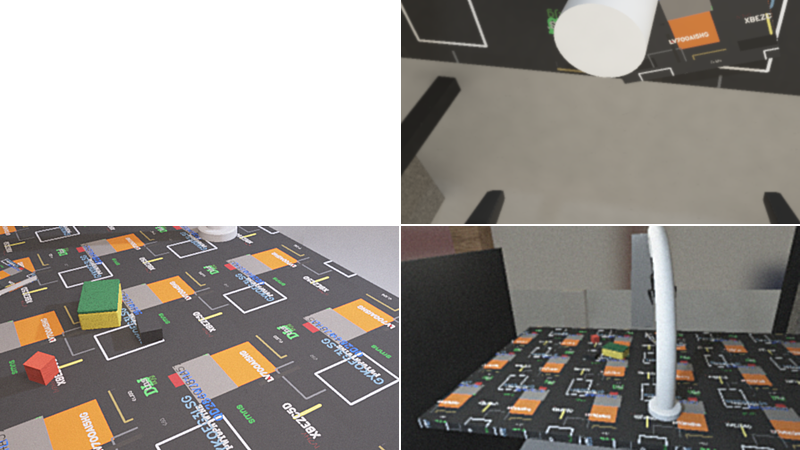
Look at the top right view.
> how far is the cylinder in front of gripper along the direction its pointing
2.7 inches.
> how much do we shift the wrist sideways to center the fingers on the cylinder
Left by 0.4 inches.
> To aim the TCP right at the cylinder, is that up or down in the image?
Up.
